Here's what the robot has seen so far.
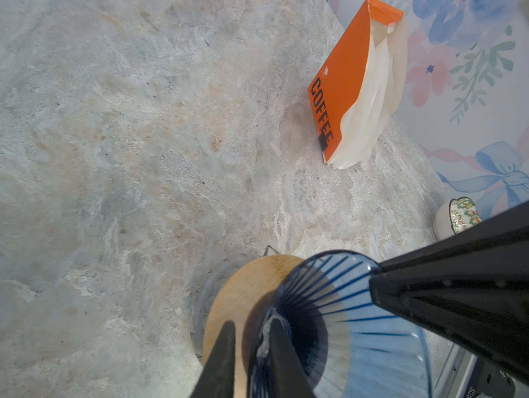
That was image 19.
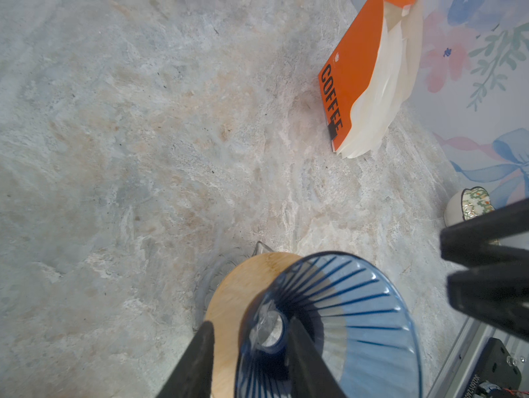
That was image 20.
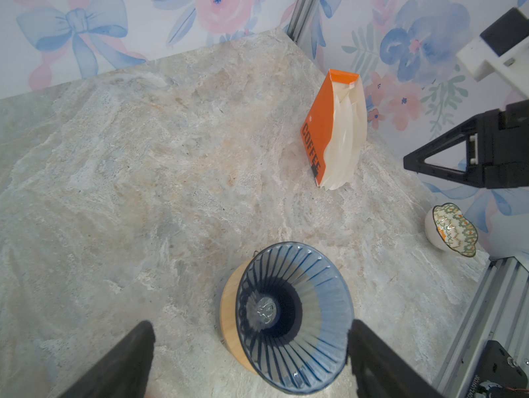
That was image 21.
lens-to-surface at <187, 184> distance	0.35 meters
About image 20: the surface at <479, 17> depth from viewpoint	0.39 meters
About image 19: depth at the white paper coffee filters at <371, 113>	0.29 meters
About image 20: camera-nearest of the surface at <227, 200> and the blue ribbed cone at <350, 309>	The blue ribbed cone at <350, 309>
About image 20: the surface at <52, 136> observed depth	0.21 meters
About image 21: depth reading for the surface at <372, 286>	0.38 meters
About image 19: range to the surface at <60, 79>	0.22 meters
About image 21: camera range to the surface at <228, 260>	0.33 meters
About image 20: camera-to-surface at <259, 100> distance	0.31 meters
